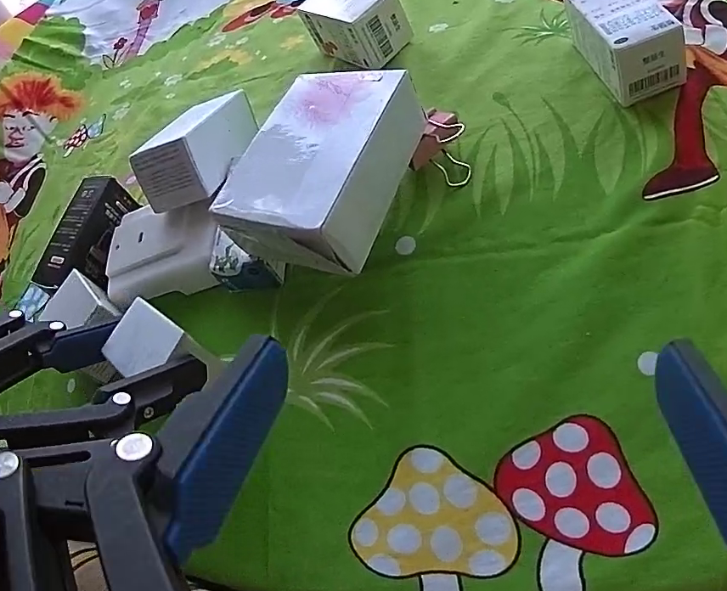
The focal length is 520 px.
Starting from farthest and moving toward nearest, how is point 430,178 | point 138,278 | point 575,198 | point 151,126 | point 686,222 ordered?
point 151,126 > point 138,278 > point 430,178 > point 575,198 > point 686,222

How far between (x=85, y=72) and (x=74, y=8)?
127 millimetres

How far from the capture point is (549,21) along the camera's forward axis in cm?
27.9

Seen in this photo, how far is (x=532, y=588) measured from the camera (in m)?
0.162

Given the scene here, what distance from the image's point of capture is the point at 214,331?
0.875 feet

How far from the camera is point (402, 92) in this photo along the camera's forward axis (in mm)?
212

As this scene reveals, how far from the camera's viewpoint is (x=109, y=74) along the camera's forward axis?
490 millimetres

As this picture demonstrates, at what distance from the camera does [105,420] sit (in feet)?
0.539

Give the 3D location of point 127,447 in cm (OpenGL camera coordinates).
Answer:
(-4.2, -2.8, -8.2)

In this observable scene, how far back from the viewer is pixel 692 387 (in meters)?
0.085

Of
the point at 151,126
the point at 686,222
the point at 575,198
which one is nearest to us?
the point at 686,222

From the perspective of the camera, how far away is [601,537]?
0.524 feet

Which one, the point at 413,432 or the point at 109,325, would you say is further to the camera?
the point at 109,325

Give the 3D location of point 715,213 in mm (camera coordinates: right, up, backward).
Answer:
(152, 31, -188)

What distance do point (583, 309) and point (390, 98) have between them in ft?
0.388

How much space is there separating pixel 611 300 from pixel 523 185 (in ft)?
0.239

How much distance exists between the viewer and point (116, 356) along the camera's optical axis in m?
0.224

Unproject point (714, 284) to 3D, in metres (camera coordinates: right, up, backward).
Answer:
(0.140, -0.001, -0.177)

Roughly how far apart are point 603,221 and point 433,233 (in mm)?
78

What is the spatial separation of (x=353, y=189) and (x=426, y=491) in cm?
12.0

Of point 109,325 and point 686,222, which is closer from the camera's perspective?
point 686,222

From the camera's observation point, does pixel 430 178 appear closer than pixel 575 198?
No

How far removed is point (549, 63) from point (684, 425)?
24.2cm
